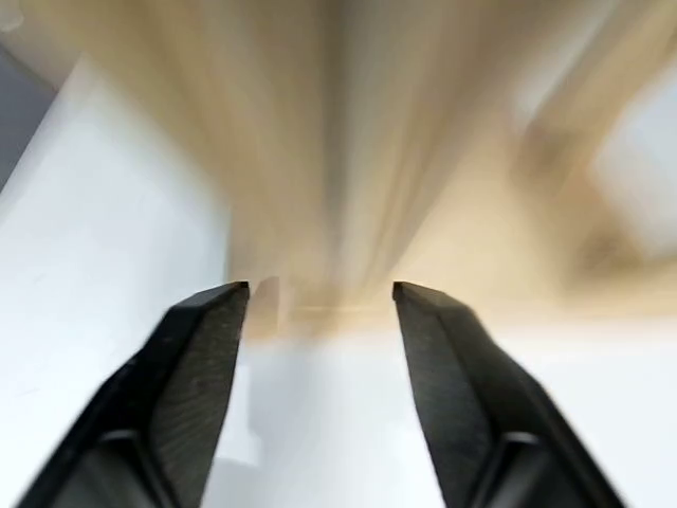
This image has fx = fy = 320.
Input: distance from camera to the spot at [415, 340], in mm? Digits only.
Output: 86
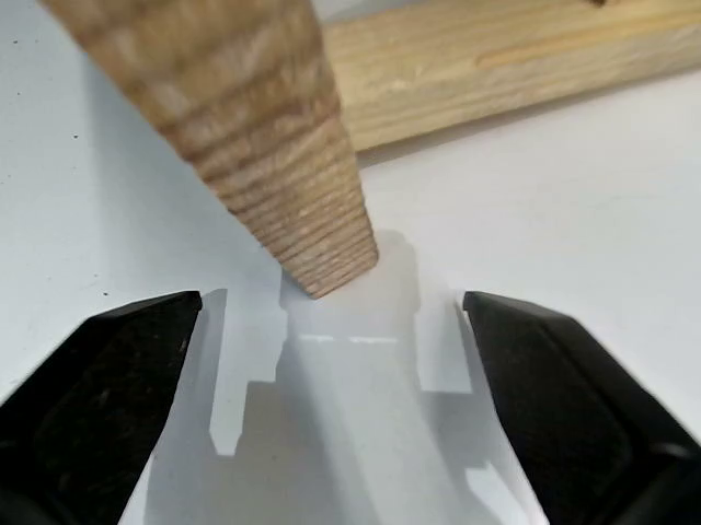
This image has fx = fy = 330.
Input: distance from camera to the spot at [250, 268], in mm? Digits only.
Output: 120
